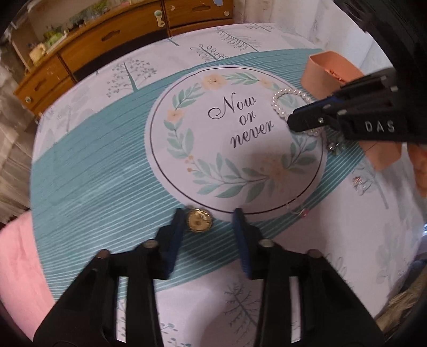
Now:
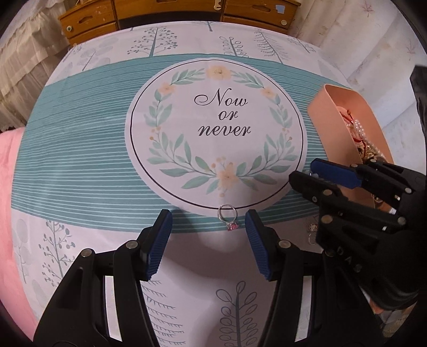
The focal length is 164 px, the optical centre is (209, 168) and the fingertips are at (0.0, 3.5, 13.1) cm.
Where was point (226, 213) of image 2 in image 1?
[292, 205]
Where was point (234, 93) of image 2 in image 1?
[239, 95]
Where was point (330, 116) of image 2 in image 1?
[324, 82]
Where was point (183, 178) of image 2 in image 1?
[242, 194]
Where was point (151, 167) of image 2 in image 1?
[206, 198]
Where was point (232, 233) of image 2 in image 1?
[308, 218]
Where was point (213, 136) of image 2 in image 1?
[247, 142]
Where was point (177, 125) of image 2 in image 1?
[207, 147]
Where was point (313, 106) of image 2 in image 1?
[307, 80]
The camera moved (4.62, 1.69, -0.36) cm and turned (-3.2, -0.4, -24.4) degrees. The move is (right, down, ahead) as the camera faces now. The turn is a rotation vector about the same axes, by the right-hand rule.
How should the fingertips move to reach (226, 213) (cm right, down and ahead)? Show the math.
Match in image 1: (292, 205)
Lens distortion: too large to triangulate
Depth ~ 14.8 cm
Right of the camera ~ 1.6 cm
Down from the camera ~ 4.2 cm
From the fingertips = (right, down, depth) - fingertips = (1.6, 4.2, 14.8) - (0.0, 3.5, 13.1) = (1.6, 0.7, 1.7) cm
Would closing now pinch that exact spot? maybe
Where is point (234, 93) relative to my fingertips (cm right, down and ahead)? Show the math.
Match in image 1: (239, 95)
Lens distortion: too large to triangulate
Depth ~ 19.2 cm
Right of the camera ~ 3.2 cm
Down from the camera ~ -9.7 cm
From the fingertips = (right, down, depth) - fingertips = (3.2, -9.7, 19.2) - (0.0, 3.5, 13.1) = (3.2, -13.2, 6.1) cm
Would closing now pinch that exact spot? no
